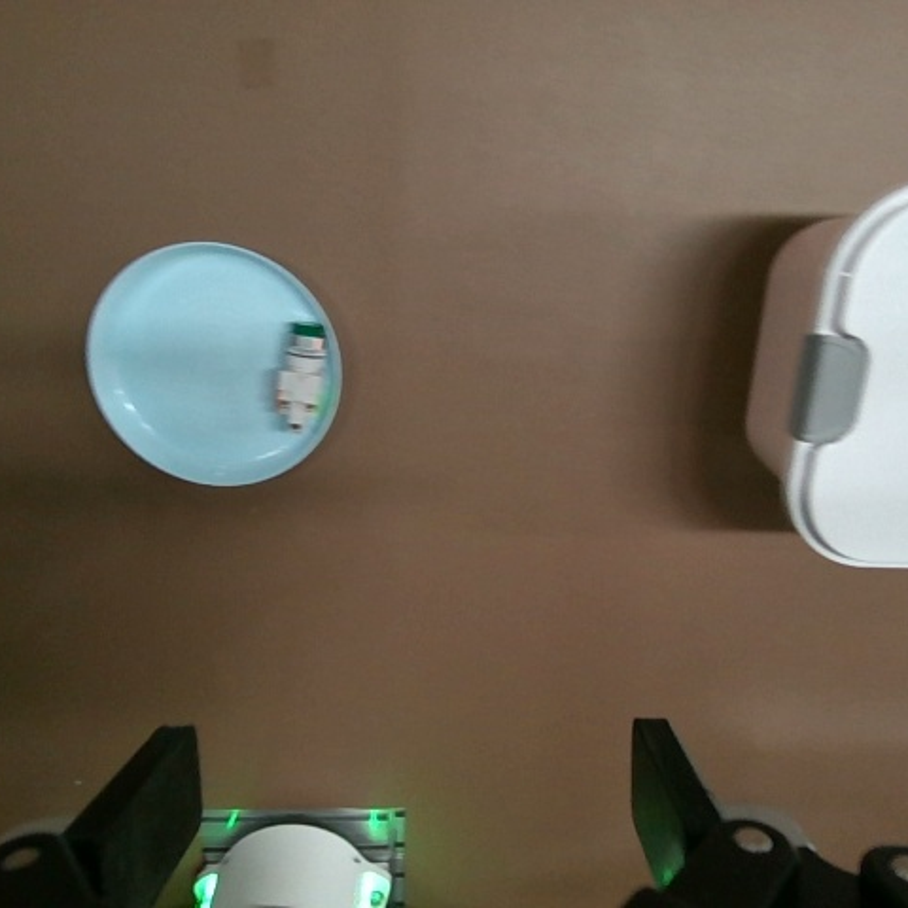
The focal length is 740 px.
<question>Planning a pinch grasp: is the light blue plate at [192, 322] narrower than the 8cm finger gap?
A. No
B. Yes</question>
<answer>A.</answer>
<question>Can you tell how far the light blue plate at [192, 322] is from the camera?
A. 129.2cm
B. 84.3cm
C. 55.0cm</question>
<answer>C.</answer>
